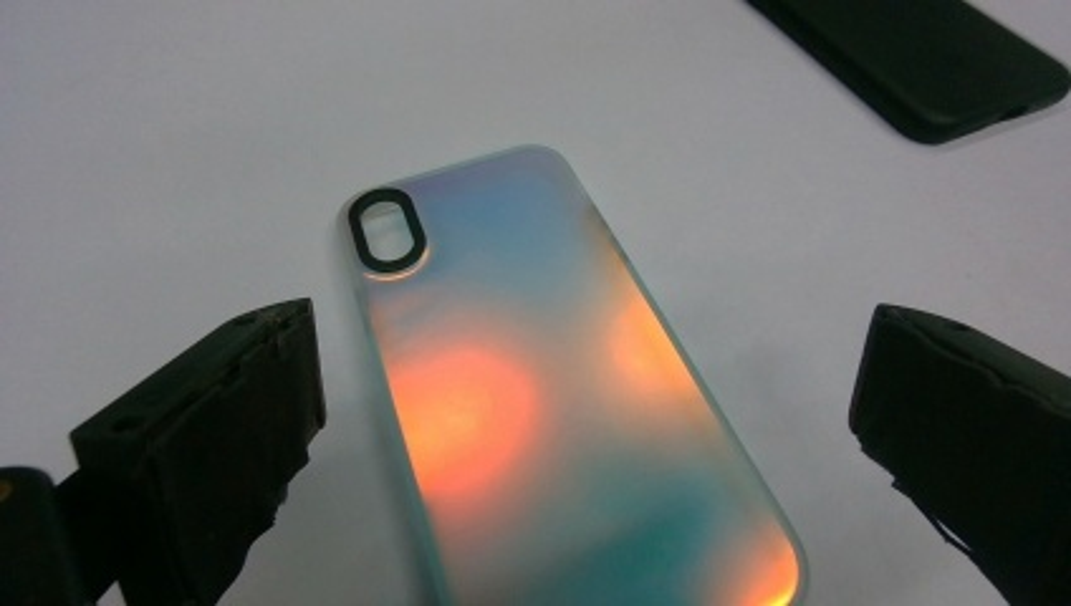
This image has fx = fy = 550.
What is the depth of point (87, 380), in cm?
13.8
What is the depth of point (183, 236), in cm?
16.4
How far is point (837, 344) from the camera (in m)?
0.151
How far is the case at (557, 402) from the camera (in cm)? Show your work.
Actual size: about 7.8 cm
Edges: (395, 447), (690, 366)
Size in pixels = sqrt((690 - 395)^2 + (447 - 366)^2) = 306 px
Depth = focal length * actual size / size in pixels = 550 * 7.8 / 306 = 14.0 cm
